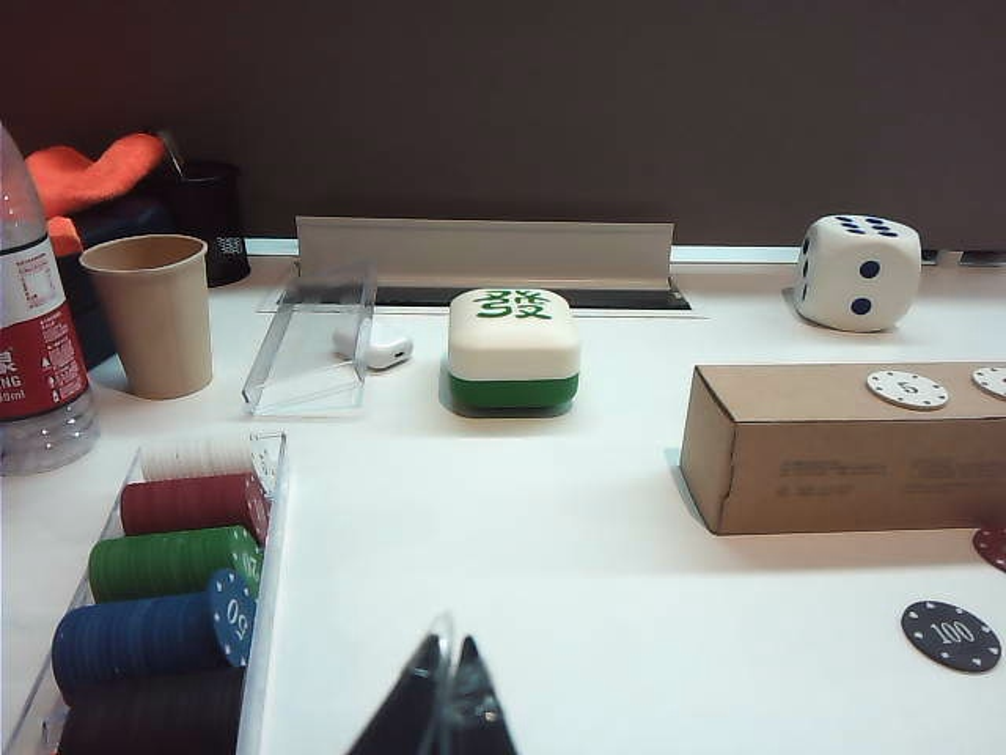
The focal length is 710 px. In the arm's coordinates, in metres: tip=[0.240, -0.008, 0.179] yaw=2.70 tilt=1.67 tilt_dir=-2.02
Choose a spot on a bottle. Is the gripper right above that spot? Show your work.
Bottle: at (47, 405)
Going straight down, the gripper lands: below the picture
Offset right in the picture ≈ -0.246 m
Offset up in the picture ≈ 0.279 m
Picture right, in the arm's axes = (cos(yaw), sin(yaw)) = (cos(2.70), sin(2.70)) = (-0.904, 0.427)
Picture up, in the arm's axes = (-sin(yaw), cos(yaw)) = (-0.427, -0.904)
Move = offset right · picture right + offset up · picture up = -0.246 · (-0.904, 0.427) + 0.279 · (-0.427, -0.904) = (0.103, -0.357) m
Target = tip + move = (0.240, -0.008) + (0.103, -0.357) = (0.343, -0.365) m
Length of the move = √(0.103² + (-0.357)²) = 0.372 m
Lined up (within 0.02 m)? 0.372 ≥ 0.02, so no
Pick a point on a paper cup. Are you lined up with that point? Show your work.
Paper cup: at (148, 276)
Going straight down, the gripper lands: below the picture
Offset right in the picture ≈ -0.214 m
Offset up in the picture ≈ 0.350 m
Picture right, in the arm's axes = (cos(yaw), sin(yaw)) = (cos(2.70), sin(2.70)) = (-0.904, 0.427)
Picture up, in the arm's axes = (-sin(yaw), cos(yaw)) = (-0.427, -0.904)
Move = offset right · picture right + offset up · picture up = -0.214 · (-0.904, 0.427) + 0.350 · (-0.427, -0.904) = (0.044, -0.408) m
Target = tip + move = (0.240, -0.008) + (0.044, -0.408) = (0.284, -0.416) m
Length of the move = √(0.044² + (-0.408)²) = 0.410 m
Lined up (within 0.02 m)? 0.410 ≥ 0.02, so no
